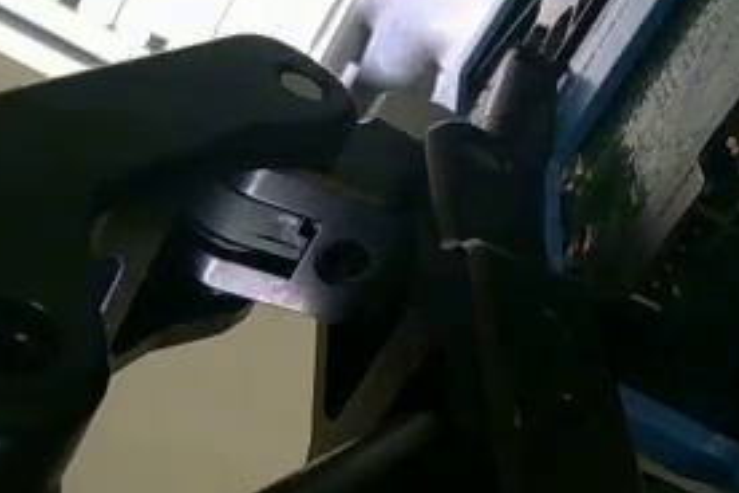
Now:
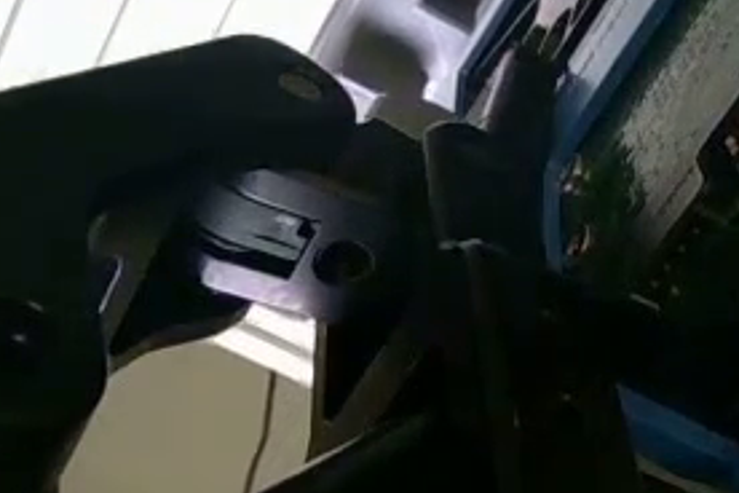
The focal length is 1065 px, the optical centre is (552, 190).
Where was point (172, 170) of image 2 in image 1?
on the gripper
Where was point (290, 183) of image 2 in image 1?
on the gripper
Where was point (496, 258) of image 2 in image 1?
on the gripper
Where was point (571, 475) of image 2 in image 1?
on the gripper
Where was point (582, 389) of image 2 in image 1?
on the gripper
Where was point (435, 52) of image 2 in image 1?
out of view
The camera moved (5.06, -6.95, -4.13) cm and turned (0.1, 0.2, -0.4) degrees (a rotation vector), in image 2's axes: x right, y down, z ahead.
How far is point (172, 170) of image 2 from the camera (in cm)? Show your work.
Match in image 1: it moves with the camera, so can't triangulate
Estimated depth ≈ 9.3 cm
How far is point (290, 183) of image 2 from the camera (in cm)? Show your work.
Match in image 1: it moves with the camera, so can't triangulate
Estimated depth ≈ 10.5 cm
